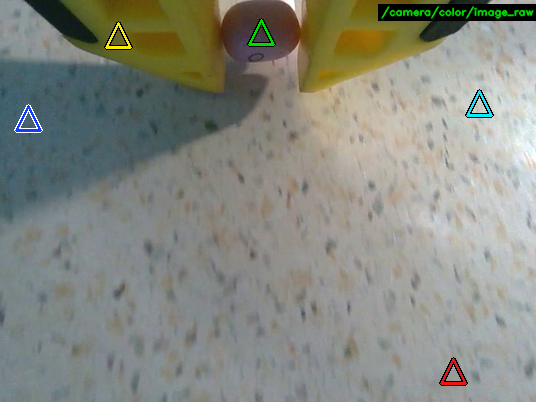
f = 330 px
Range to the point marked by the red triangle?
8.1cm.
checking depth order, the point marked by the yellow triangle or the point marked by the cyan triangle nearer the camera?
The point marked by the yellow triangle.
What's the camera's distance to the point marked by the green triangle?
8.1cm.
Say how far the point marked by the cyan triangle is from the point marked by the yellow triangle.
10.5cm.
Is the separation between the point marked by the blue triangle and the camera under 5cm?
Nope.
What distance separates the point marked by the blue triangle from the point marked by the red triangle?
12.8cm.
